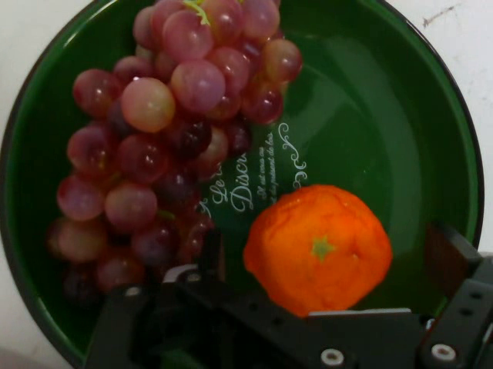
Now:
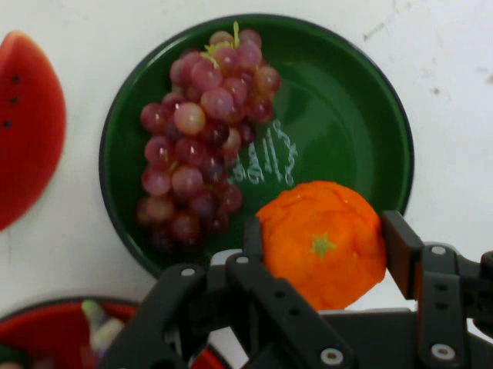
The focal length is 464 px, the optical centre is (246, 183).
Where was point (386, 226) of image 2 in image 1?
moved
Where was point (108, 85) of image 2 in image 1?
[42, 32]
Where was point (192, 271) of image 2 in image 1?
on the gripper
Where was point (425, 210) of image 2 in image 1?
hidden
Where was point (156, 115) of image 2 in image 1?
[98, 90]
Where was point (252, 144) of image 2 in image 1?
[243, 155]
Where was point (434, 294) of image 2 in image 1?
on the gripper
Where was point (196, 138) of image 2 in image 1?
[155, 139]
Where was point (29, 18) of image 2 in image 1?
out of view
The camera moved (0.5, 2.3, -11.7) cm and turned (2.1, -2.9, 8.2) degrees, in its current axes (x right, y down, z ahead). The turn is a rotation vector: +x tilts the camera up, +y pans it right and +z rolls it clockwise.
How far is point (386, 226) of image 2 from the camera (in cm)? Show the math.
Same point in image 1: it moved, so can't triangulate
Depth ≈ 18.4 cm
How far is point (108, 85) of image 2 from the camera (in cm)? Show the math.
Same point in image 1: (42, 32)
Lens distortion: small
Without the rotation = (42, 32) rotated by (-2.1, 2.9, -8.2) degrees = (54, 81)
Shift in x = 54 - 108 = -54 px
Pixels from centre = 54 - 246 = -192 px
Depth = (focal length · move right - pixels from centre · move ahead) / shift = (464 · 0.5 - (-192) · (-11.7)) / (-54) = (232 - 2246.4) / (-54) = -2014.4 / (-54) = 37.3 cm
